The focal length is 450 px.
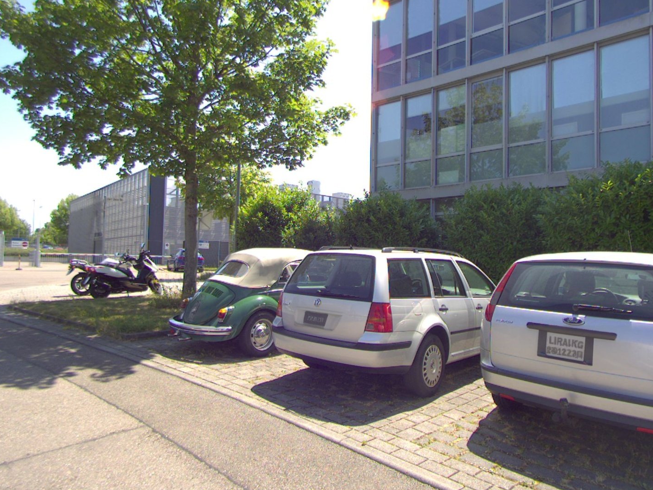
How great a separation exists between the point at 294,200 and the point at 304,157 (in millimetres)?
3130

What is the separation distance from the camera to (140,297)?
10.9m

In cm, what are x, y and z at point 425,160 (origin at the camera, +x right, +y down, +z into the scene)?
(339, -277, 1547)

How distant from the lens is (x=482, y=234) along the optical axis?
33.2 feet

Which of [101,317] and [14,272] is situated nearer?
[101,317]

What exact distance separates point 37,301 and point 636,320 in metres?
10.6

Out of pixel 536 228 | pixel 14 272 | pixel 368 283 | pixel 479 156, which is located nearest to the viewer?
pixel 368 283

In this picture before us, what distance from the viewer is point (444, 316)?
5142 millimetres

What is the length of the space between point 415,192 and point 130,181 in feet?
128

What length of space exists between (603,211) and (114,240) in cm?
5029

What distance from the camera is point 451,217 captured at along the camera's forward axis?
1134cm

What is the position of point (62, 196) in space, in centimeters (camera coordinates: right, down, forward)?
(-4590, -810, 7830)

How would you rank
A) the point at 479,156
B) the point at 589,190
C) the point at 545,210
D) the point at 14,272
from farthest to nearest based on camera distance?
the point at 14,272
the point at 479,156
the point at 545,210
the point at 589,190

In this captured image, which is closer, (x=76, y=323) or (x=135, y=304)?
(x=76, y=323)

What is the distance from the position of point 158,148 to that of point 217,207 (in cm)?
877

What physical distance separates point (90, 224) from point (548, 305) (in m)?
63.2

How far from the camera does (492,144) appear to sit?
13895 millimetres

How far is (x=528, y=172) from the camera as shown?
13173 millimetres

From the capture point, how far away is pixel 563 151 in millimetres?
12674

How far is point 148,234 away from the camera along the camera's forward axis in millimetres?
43794

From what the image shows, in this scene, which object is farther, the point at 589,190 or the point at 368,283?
the point at 589,190

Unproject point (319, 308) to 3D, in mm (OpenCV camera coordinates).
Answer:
(-73, 607, 4504)

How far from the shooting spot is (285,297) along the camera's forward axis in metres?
4.90
